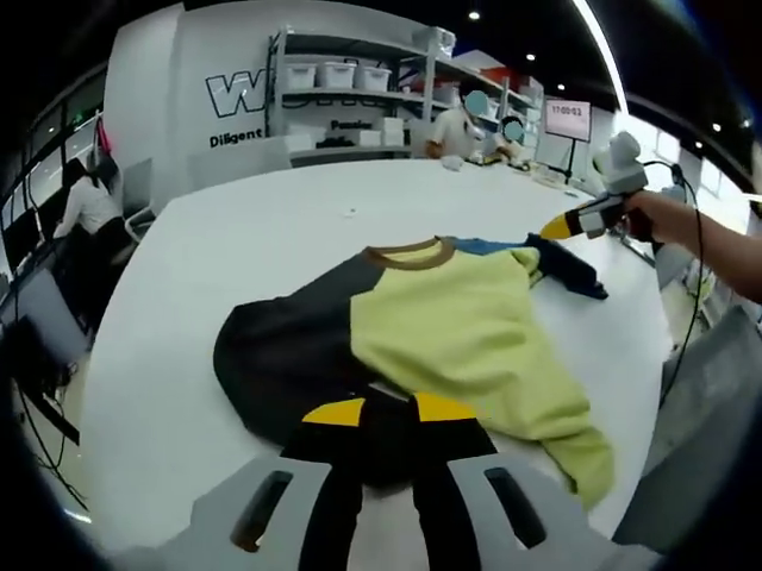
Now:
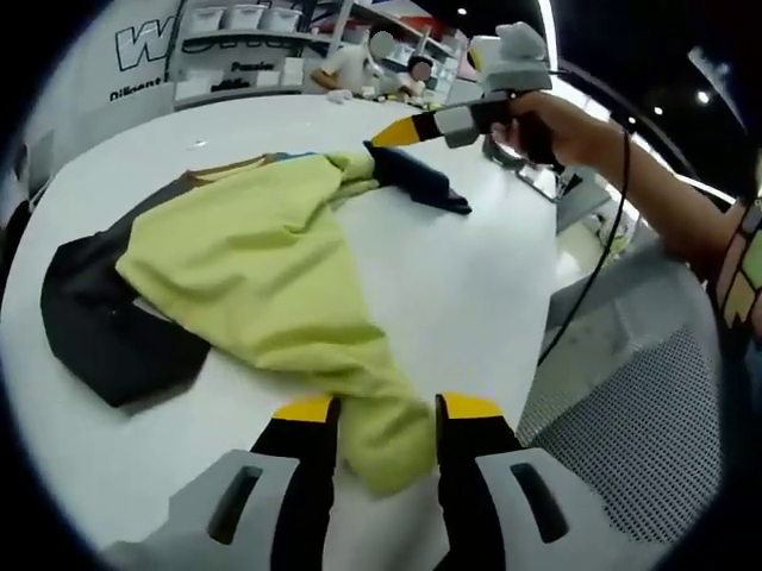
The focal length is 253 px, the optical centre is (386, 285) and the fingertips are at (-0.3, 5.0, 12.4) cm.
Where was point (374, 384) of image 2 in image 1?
[592, 438]
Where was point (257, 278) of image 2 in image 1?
[511, 372]
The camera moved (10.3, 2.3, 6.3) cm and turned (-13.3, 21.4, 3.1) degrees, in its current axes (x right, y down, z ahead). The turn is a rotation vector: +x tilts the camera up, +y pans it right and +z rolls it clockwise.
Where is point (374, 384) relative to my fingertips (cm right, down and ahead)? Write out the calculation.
Same point in image 1: (592, 438)
Lens distortion: too large to triangulate
Estimated depth ≈ 11.9 cm
Right of the camera ≈ -0.6 cm
Down from the camera ≈ 4.9 cm
Offset = (right, down, depth) − fingertips = (-0.6, 4.9, 11.9) − (-0.3, 5.0, 12.4) = (-0.3, -0.1, -0.5) cm
Between the fingers? yes
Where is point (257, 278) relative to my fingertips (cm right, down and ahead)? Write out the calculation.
Same point in image 1: (511, 372)
Lens distortion: too large to triangulate
Estimated depth ≈ 13.3 cm
Right of the camera ≈ -7.5 cm
Down from the camera ≈ -0.4 cm
Offset = (right, down, depth) − fingertips = (-7.5, -0.4, 13.3) − (-0.3, 5.0, 12.4) = (-7.2, -5.4, 0.9) cm
Between the fingers? no
